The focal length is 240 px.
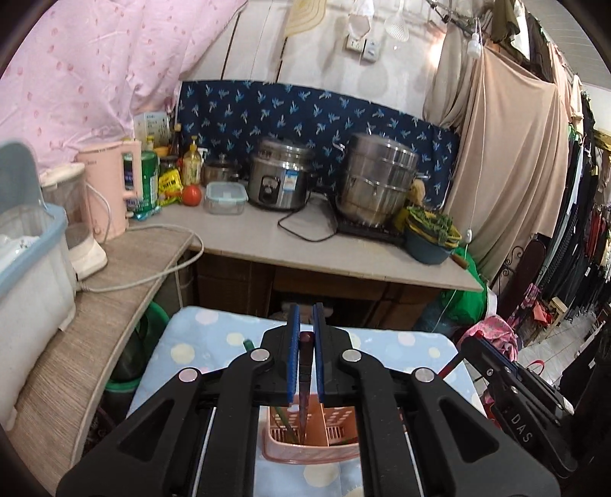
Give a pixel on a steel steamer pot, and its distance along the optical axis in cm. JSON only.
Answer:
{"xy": [376, 184], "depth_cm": 74.9}

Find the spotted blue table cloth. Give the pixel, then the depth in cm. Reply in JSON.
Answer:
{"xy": [199, 340], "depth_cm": 39.1}

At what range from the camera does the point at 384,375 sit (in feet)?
0.21

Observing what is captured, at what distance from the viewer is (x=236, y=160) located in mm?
1080

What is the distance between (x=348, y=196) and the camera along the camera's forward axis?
834 mm

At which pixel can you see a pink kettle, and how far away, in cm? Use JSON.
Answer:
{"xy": [111, 187], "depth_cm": 41.9}

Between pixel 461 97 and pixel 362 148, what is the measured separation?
753mm

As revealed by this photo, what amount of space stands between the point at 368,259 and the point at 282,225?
31.4 cm

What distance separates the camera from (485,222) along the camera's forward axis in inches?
42.34

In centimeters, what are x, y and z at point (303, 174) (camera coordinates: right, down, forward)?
(-1.1, -27.6, 85.2)

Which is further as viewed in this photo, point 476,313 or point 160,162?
point 476,313

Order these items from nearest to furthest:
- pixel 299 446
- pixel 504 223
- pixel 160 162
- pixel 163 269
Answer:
pixel 299 446 → pixel 163 269 → pixel 160 162 → pixel 504 223

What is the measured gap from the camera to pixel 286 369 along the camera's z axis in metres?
0.07

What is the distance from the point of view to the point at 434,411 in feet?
0.15

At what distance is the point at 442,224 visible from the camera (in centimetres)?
71.3

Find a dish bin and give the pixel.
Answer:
(31, 268)

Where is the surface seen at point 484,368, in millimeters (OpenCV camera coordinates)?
(127, 86, 115)

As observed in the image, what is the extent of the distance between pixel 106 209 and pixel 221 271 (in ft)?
1.46

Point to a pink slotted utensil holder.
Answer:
(311, 445)

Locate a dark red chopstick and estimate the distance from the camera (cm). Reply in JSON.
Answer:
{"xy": [304, 386], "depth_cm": 10.9}

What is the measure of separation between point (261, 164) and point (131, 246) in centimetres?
52.9

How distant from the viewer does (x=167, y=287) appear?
624mm

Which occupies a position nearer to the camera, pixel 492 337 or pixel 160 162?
pixel 160 162
